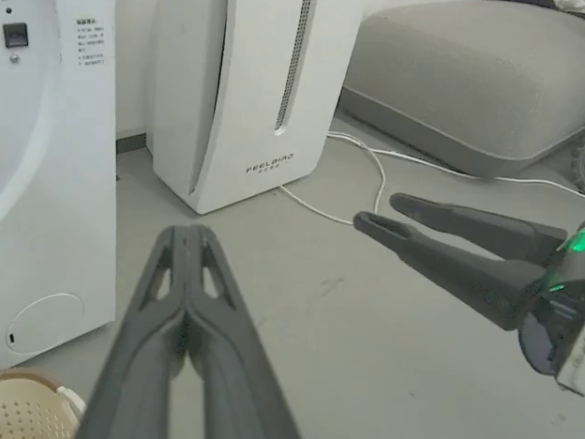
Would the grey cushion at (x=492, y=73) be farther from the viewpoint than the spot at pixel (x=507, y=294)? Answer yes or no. yes
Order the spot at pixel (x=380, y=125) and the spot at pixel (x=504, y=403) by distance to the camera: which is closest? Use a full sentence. Between the spot at pixel (x=380, y=125) and the spot at pixel (x=504, y=403), the lens is nearest to the spot at pixel (x=504, y=403).
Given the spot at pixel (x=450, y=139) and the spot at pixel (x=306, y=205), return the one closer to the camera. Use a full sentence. Out of the spot at pixel (x=450, y=139) and the spot at pixel (x=306, y=205), closest to the camera is the spot at pixel (x=306, y=205).
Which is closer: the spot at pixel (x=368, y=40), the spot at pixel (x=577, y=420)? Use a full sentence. Looking at the spot at pixel (x=368, y=40) and the spot at pixel (x=577, y=420), the camera sits closer to the spot at pixel (x=577, y=420).
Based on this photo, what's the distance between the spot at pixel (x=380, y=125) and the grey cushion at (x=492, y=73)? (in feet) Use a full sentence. The 3D distance between the spot at pixel (x=380, y=125) and the grey cushion at (x=492, y=73) comes to 1.2 ft.
